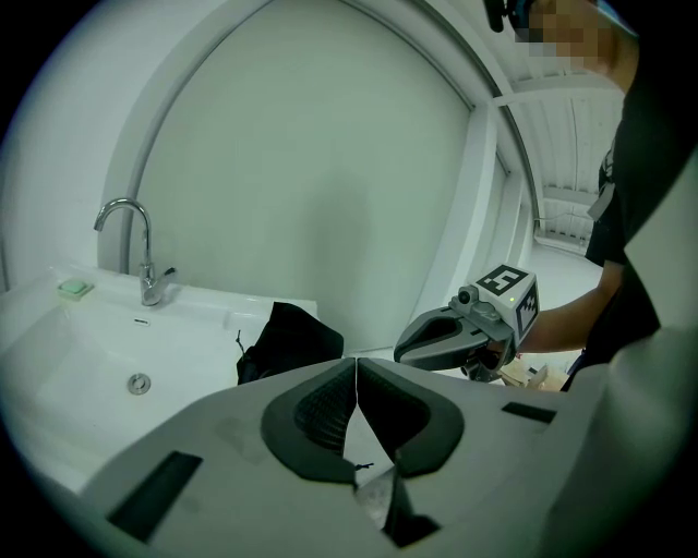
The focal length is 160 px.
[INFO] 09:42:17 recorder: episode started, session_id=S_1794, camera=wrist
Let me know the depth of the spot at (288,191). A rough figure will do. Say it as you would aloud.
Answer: Fifty-three centimetres
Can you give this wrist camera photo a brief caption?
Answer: Grippers beside a white sink
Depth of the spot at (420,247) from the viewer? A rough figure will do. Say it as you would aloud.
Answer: Ninety-four centimetres
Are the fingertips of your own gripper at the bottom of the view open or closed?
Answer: Closed at the tips
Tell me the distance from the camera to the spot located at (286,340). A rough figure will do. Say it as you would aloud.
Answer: Thirty-two centimetres
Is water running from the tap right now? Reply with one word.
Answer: No
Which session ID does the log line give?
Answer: S_1794
